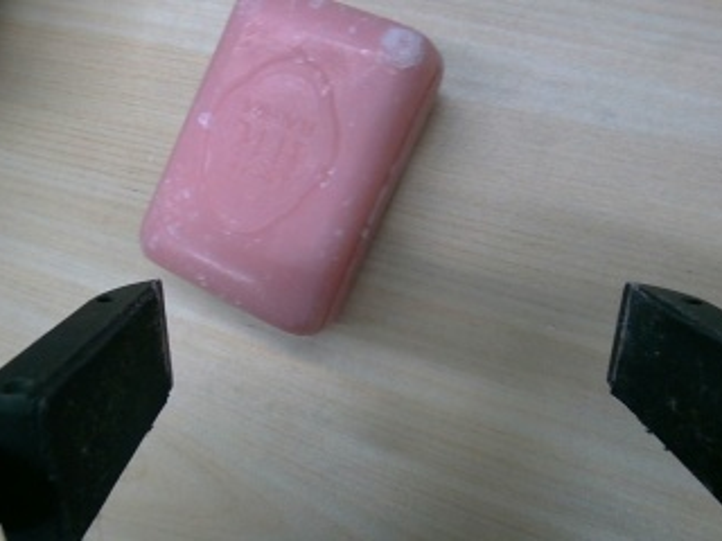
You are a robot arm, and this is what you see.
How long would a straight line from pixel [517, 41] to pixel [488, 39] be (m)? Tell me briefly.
0.008 m or so.
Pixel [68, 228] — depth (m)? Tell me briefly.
0.158 m from the camera.
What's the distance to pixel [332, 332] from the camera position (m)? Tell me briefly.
I'd estimate 0.140 m.
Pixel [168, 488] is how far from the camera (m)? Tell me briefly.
Somewhere near 0.149 m.
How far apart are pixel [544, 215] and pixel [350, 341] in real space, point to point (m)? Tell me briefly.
0.062 m
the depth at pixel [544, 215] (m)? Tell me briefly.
Looks like 0.130 m.
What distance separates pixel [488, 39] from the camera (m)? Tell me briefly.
Pixel [488, 39] sits about 0.134 m away.
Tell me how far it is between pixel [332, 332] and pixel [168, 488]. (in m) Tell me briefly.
My estimate is 0.072 m.
